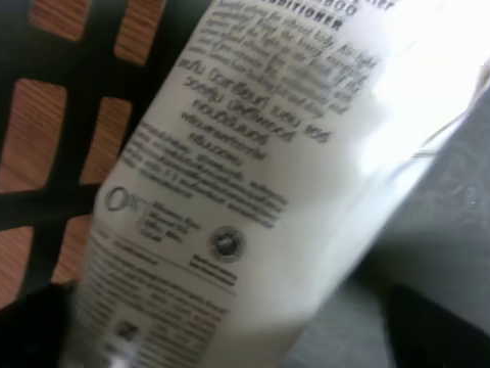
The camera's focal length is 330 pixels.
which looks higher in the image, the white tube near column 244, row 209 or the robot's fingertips The white tube near column 244, row 209
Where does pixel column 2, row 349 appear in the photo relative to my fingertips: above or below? Below
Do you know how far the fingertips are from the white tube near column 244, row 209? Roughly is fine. Approx. 4 cm
